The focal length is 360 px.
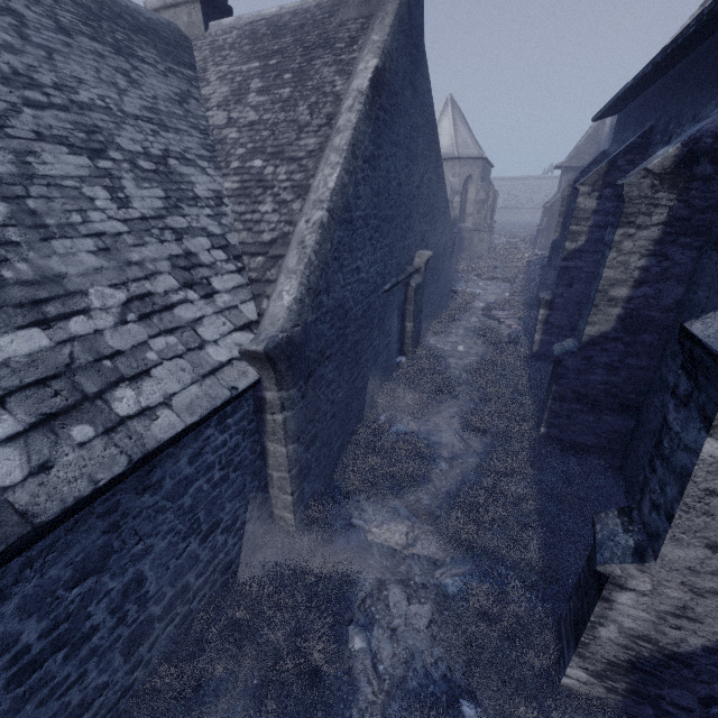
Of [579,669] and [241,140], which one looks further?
[241,140]

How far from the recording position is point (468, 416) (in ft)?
26.0

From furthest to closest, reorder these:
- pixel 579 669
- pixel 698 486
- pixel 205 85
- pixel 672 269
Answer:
pixel 205 85 → pixel 672 269 → pixel 579 669 → pixel 698 486

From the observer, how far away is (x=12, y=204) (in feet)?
11.7

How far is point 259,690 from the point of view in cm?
372

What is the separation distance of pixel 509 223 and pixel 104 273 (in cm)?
7965

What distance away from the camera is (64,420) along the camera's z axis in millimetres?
2797

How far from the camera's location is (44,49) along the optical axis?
5.28 m

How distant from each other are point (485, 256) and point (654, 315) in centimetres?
2491

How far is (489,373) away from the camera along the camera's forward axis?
33.3ft

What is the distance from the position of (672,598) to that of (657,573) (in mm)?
251

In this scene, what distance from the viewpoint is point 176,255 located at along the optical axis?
4.63 meters

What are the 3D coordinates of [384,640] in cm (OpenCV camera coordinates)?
(29, 328, 420)

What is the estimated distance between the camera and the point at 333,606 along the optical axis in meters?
4.57

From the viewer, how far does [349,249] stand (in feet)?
19.4

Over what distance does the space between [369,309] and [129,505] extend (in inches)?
212

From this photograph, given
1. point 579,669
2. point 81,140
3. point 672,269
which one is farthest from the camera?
point 672,269

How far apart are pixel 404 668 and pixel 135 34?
479 inches

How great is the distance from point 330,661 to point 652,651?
119 inches

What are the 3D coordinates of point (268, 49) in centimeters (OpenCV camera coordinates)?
(-201, -689, 800)

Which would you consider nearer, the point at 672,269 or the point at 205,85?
the point at 672,269

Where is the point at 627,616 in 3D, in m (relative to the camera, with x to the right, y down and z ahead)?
(2.21, 2.12, 2.96)

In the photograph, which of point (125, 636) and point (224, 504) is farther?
point (224, 504)
